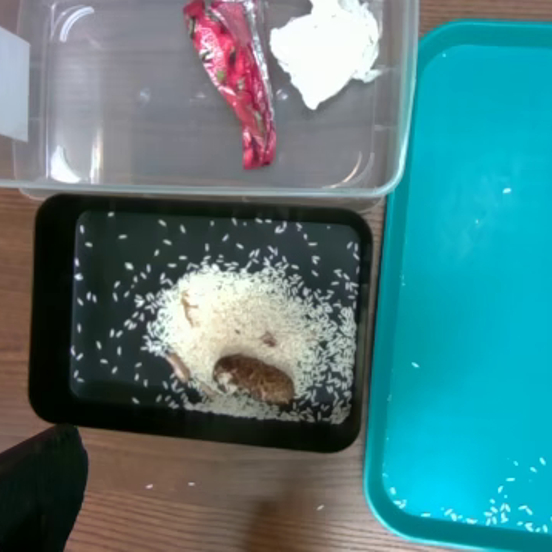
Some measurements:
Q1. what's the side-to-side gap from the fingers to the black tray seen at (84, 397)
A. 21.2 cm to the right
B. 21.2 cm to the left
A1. B. 21.2 cm to the left

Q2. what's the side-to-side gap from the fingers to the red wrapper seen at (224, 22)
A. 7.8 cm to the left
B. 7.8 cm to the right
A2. A. 7.8 cm to the left

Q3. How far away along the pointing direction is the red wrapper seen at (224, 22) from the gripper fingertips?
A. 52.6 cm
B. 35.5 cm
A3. B. 35.5 cm

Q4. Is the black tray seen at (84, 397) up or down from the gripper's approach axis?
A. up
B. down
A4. B. down

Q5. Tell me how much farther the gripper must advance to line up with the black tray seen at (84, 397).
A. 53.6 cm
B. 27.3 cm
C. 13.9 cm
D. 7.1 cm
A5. B. 27.3 cm

